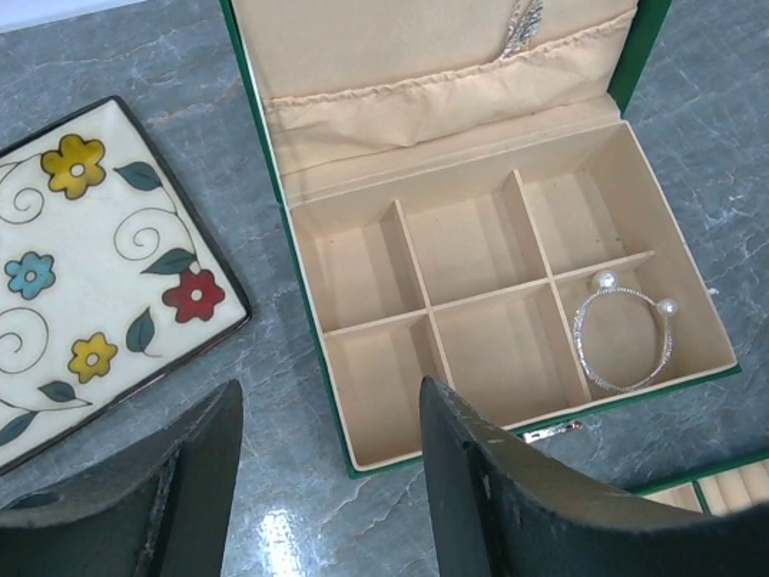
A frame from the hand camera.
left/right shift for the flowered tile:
Left by 20 cm.
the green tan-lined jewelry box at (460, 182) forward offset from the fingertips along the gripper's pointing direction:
23 cm.
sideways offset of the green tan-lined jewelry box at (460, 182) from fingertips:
Right by 8 cm.
